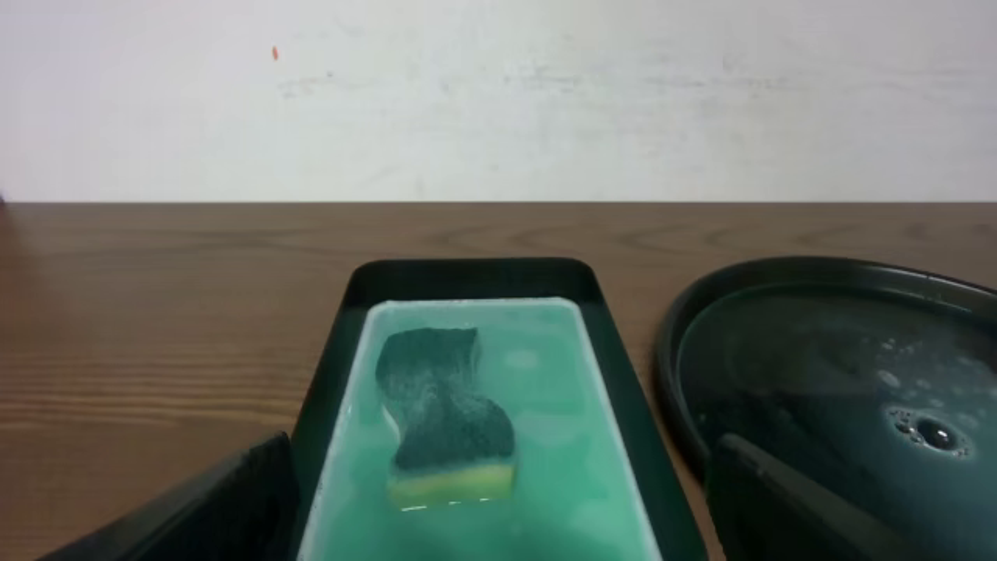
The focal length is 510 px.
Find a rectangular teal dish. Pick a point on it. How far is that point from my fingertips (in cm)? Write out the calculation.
Where the fingertips would meet: at (497, 460), depth ≈ 9.5 cm
Rectangular teal dish: at (558, 490), depth ≈ 27.1 cm
Forward = object depth − fingertip depth = 27.1 − 9.5 = 17.6 cm
Right of the fingertips ≈ 3.1 cm
Down from the fingertips ≈ 7.8 cm
Distance = √(forward² + right² + down²) = √(17.6² + 3.1² + 7.8²) = 19.5 cm
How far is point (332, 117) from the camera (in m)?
0.55
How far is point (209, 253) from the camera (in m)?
0.49
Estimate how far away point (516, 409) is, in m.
0.32
